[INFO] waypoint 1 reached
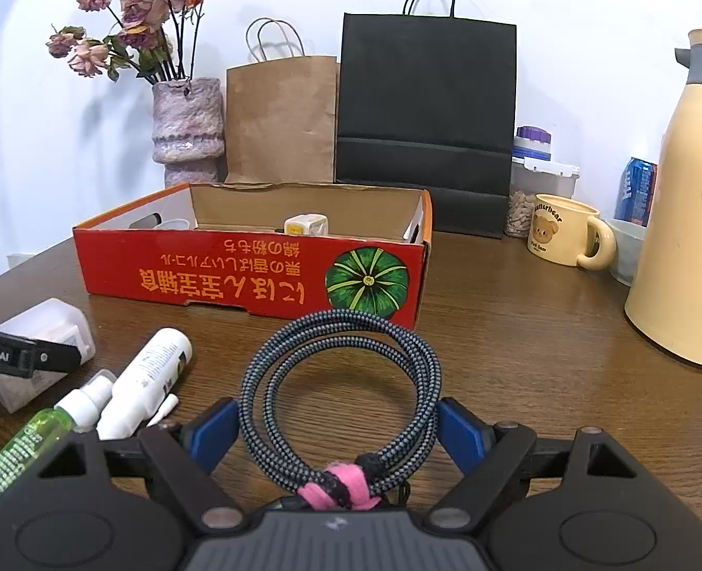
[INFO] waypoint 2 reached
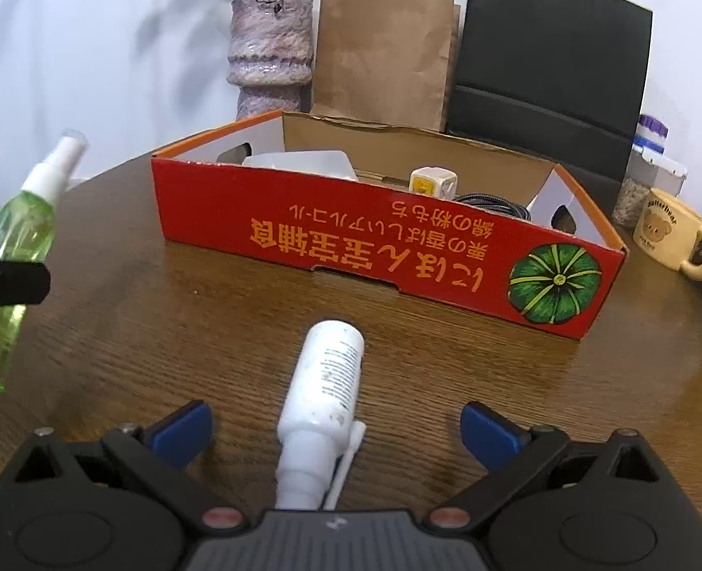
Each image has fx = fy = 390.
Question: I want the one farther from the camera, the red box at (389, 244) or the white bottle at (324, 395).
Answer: red box

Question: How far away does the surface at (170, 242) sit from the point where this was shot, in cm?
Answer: 28.5

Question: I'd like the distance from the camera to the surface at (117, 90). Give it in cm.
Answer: 69.9

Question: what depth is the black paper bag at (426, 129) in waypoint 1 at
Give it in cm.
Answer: 50.9

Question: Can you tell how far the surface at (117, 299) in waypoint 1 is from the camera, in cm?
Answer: 32.3

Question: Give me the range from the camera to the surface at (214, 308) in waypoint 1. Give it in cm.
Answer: 31.0

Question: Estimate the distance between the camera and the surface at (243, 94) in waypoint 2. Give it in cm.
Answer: 53.5

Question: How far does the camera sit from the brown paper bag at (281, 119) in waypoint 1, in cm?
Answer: 58.6

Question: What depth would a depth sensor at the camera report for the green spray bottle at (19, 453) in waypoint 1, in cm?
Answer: 11.4

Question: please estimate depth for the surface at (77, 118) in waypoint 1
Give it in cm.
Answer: 71.5

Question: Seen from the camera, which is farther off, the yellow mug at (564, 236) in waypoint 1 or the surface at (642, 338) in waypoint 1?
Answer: yellow mug at (564, 236) in waypoint 1

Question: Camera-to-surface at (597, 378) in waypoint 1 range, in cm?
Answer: 23.8

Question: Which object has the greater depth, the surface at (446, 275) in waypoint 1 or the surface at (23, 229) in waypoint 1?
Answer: surface at (23, 229) in waypoint 1

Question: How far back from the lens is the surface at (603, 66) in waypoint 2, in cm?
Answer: 35.5

